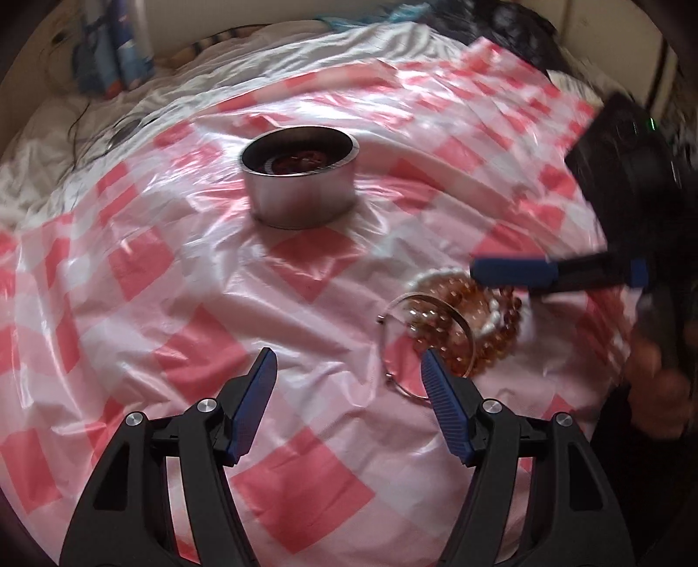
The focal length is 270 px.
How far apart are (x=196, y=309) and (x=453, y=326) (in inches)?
6.83

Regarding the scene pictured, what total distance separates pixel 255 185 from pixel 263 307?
0.294 feet

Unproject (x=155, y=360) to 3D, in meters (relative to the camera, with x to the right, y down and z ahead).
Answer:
(-0.133, 0.053, 0.146)

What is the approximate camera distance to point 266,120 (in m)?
0.28

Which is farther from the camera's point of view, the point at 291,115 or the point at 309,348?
the point at 291,115

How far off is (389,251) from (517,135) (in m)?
0.32

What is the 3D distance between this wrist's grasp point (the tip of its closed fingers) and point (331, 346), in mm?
26

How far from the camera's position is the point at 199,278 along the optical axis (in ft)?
0.58

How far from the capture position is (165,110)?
38.6cm

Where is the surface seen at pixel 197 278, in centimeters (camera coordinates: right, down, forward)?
(-11.0, -0.4, 17.7)

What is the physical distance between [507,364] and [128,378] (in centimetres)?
25.5

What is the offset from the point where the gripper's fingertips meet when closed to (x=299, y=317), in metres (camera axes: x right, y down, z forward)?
(-0.029, -0.014, 0.034)

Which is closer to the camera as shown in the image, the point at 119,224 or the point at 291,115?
the point at 119,224

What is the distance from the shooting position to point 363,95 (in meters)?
0.36

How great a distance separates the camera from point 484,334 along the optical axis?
0.16 metres

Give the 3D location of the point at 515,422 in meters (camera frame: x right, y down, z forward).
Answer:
(0.051, 0.042, 0.062)

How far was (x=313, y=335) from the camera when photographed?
15.9cm

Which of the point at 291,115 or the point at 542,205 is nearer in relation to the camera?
the point at 542,205

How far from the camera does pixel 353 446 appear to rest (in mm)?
115

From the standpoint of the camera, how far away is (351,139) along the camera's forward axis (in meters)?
0.20

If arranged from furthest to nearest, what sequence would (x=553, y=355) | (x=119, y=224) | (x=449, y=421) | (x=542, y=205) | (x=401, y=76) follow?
(x=401, y=76) > (x=542, y=205) > (x=119, y=224) > (x=553, y=355) > (x=449, y=421)

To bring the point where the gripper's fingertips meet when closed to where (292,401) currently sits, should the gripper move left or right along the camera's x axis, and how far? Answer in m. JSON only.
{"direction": "left", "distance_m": 0.029}

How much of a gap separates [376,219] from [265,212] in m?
0.09

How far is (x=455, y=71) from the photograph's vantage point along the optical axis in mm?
487

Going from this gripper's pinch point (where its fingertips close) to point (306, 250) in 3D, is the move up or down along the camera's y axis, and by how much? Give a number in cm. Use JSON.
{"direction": "up", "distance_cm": 5.9}

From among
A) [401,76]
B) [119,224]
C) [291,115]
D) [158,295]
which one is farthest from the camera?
[401,76]

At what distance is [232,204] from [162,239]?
72 mm
